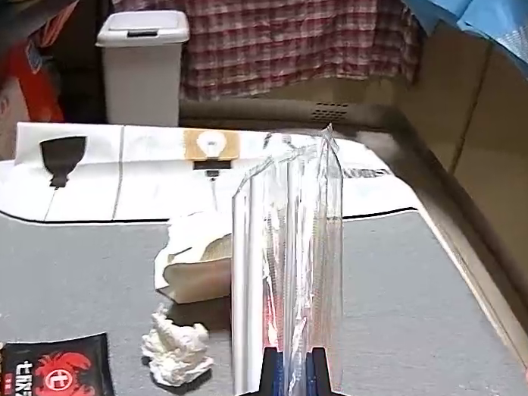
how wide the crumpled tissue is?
5.1 centimetres.
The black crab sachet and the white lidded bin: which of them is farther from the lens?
The white lidded bin.
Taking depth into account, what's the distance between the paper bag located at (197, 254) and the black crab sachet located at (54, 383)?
12.9 centimetres.
